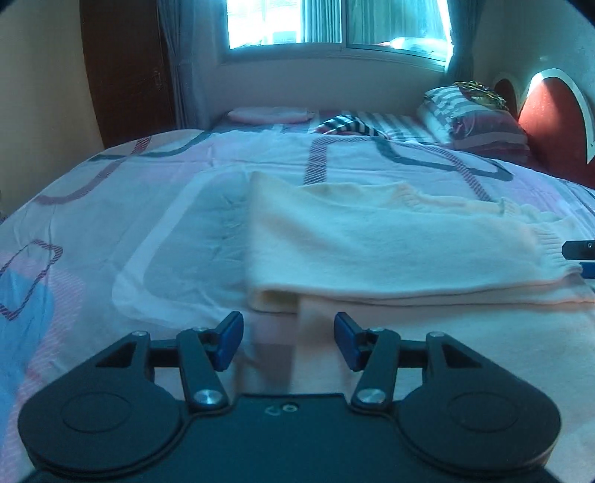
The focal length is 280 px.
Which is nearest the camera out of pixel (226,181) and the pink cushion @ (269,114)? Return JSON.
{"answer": "pixel (226,181)"}
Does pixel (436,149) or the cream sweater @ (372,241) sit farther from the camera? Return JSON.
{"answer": "pixel (436,149)"}
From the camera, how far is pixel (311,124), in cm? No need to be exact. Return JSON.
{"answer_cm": 144}
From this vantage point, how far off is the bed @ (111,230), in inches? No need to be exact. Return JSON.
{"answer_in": 10}
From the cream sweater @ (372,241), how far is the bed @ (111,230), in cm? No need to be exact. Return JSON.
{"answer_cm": 26}
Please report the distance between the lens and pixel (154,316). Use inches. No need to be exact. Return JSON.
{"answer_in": 7}
